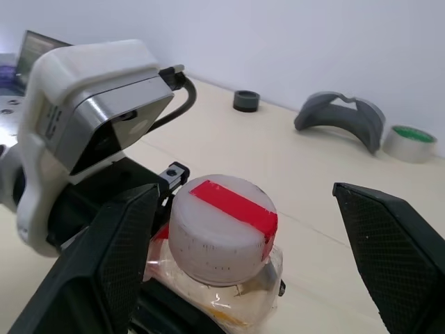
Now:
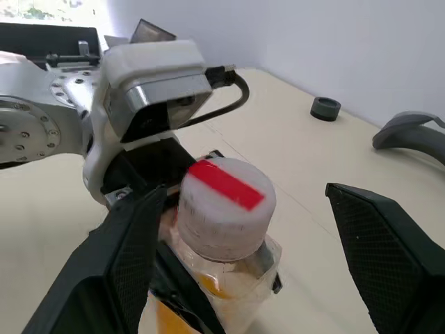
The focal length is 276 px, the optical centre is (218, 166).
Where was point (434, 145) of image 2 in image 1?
[343, 118]
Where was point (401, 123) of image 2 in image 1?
[315, 104]
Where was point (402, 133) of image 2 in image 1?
[317, 112]
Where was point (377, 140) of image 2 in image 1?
[298, 122]
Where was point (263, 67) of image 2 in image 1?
hidden
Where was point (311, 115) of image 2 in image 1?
[235, 109]
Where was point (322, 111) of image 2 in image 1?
[244, 104]
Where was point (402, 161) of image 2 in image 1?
[322, 138]
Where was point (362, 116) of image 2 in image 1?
[279, 103]
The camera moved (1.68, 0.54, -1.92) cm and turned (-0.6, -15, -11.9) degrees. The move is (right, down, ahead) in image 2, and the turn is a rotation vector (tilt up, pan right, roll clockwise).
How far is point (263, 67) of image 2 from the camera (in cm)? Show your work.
Match in image 1: hidden, so can't triangulate
Depth by eye ~ 82.3 cm
